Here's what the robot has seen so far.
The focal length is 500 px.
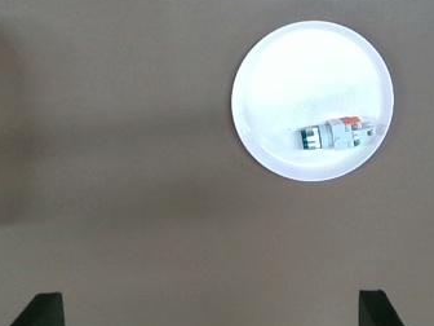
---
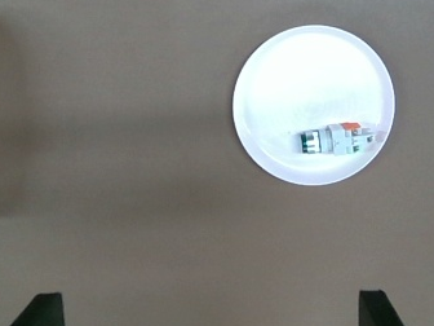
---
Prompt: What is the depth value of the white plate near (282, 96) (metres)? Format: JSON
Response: {"value_m": 0.580}

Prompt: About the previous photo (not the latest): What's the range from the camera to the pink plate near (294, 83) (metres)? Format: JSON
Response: {"value_m": 0.575}

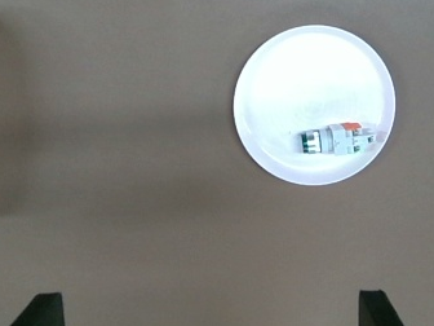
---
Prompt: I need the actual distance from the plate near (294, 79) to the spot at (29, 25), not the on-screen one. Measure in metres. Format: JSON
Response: {"value_m": 0.318}

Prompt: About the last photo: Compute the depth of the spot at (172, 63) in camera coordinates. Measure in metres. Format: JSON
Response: {"value_m": 0.585}

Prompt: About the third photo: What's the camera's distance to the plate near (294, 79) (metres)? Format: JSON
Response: {"value_m": 0.574}

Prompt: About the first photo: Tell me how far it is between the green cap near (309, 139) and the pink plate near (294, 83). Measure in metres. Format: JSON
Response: {"value_m": 0.068}

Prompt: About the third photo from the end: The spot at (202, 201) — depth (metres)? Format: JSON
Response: {"value_m": 0.623}

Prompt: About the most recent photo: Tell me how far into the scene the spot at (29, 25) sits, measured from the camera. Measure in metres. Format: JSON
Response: {"value_m": 0.587}

